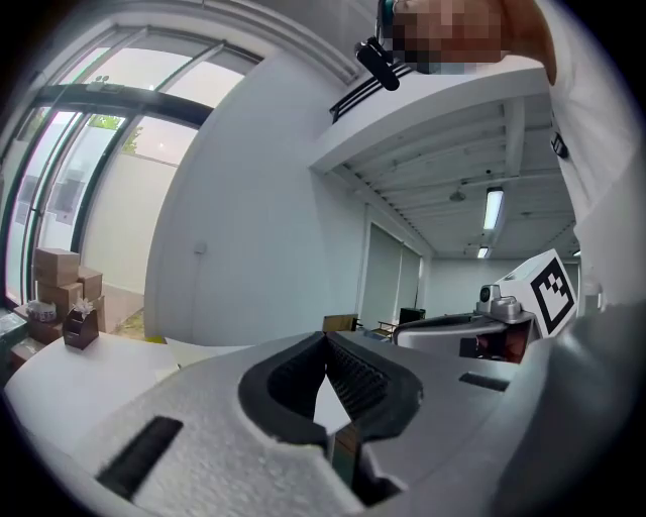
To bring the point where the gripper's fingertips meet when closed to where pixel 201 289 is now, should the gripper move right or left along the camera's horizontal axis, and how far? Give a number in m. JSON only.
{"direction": "left", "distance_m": 0.917}

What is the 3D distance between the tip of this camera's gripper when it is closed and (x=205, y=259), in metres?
1.246

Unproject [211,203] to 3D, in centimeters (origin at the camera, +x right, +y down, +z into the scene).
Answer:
(-87.9, -42.5, 100.3)

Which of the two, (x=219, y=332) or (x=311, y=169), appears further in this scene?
(x=311, y=169)

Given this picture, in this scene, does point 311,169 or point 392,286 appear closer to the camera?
point 311,169

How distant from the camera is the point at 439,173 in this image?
1544 millimetres

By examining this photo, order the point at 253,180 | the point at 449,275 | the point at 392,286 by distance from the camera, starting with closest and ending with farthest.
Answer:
the point at 253,180, the point at 392,286, the point at 449,275

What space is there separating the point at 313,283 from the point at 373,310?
1.544 meters

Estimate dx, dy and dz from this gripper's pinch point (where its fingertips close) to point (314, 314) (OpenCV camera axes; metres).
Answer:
(-0.106, 0.573, 1.494)

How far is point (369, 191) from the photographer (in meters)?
2.207

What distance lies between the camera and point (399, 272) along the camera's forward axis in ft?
10.833

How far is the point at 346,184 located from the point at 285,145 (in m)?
0.927

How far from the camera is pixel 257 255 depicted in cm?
124.7

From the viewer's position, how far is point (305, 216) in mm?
1570

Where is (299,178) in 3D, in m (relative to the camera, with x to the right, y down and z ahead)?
(-0.260, -0.858, 1.527)

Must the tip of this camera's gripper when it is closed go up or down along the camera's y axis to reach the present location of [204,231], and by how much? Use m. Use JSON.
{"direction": "up", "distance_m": 0.248}

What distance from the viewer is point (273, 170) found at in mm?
1339

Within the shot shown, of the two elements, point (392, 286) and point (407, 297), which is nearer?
point (392, 286)

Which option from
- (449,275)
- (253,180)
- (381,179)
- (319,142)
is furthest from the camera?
(449,275)

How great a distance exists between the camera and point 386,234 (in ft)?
9.597

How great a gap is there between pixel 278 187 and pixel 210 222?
0.703 metres

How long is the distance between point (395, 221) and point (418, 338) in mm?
3028

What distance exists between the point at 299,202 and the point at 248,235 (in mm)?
634

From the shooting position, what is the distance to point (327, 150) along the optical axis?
138.3 cm

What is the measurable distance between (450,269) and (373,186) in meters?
3.471

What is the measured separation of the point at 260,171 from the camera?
125.9 centimetres

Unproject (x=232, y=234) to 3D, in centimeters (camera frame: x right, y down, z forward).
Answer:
(-73.0, -18.3, 111.5)
